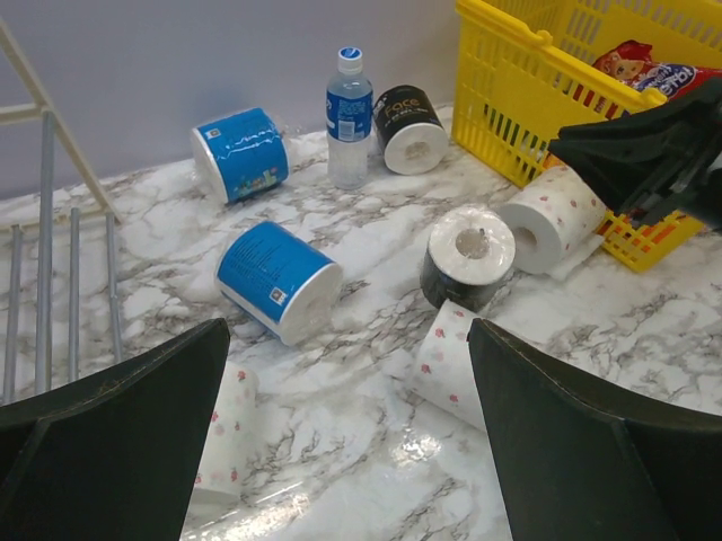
To widen the gap between the black paper towel roll at [469, 250] and the blue paper towel roll at [239, 152] by moving only the blue paper towel roll at [239, 152], should it be shoved right or left in the image?
[A] right
[B] left
B
As a shutter curtain closes across the frame starting from the right, which is hidden last, the blue paper towel roll at [239, 152] or the black paper towel roll at [469, 250]?
[A] the blue paper towel roll
[B] the black paper towel roll
A
